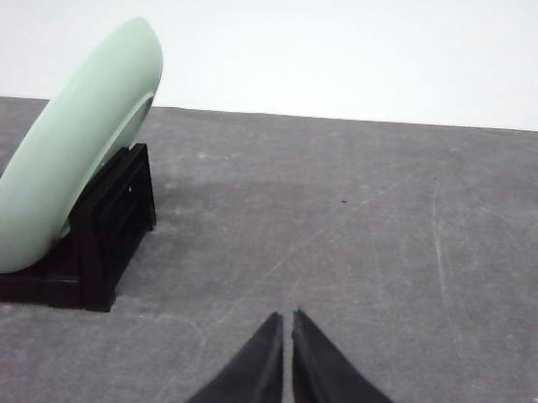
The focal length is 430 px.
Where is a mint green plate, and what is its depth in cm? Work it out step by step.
Position in the image: (95, 117)
Opposite edges: (33, 125), (96, 171)
Size in pixels = √((96 - 33)² + (171 - 125)²) = 78 px
Actual size ≈ 4.4 cm
Distance from the camera = focal length · actual size / size in pixels = 430 · 4.4 / 78 = 24.3 cm
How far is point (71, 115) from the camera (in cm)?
22.6
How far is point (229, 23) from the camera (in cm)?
65.9
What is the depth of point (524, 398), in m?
0.264
